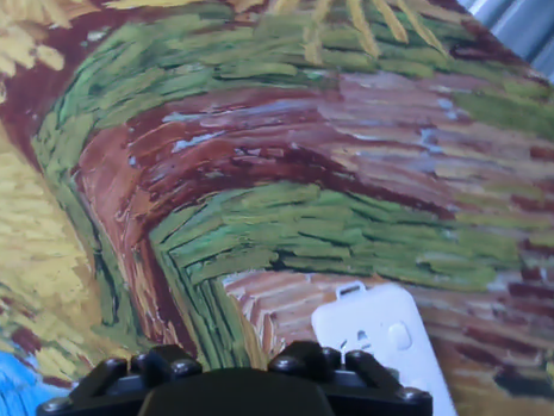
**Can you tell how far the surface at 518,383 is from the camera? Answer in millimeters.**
405 millimeters

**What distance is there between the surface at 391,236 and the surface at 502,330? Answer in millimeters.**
104 millimeters

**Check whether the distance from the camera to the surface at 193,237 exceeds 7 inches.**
Yes

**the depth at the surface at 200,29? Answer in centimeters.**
39.8 centimeters

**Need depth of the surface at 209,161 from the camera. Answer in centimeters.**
39.9 centimeters

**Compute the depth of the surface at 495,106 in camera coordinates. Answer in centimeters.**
40.4 centimeters

